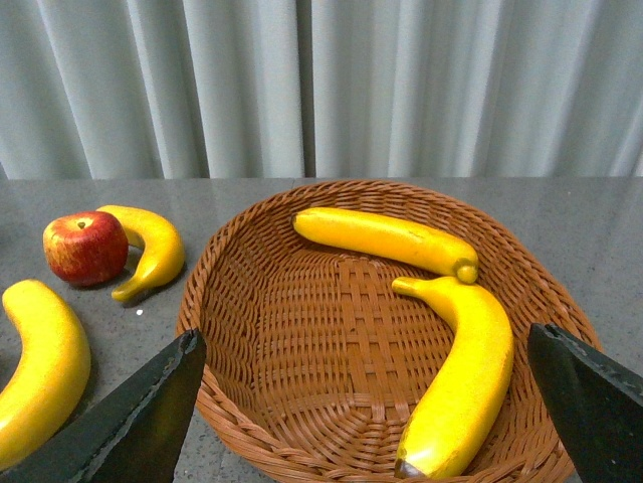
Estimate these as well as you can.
1. If you read the photo like a line of English text, does the curved banana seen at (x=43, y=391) come after or before the middle? Return JSON.
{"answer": "before"}
2. Does hugging the left side of the frame give less or more clearance from the streaked apple than hugging the right side? Return JSON.
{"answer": "less"}
3. To crop the streaked apple out of the photo while keeping the curved banana, which edge should you trim from: top or bottom? Return JSON.
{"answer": "top"}
4. Which way, right or left, should a helper shove the curved banana, as seen by the camera, so the gap between it and the gripper shrinks? Return JSON.
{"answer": "right"}
5. With fake shallow focus locked on the nearest part of the scene, which of the streaked apple or the curved banana would look crisper? Return JSON.
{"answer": "the curved banana"}
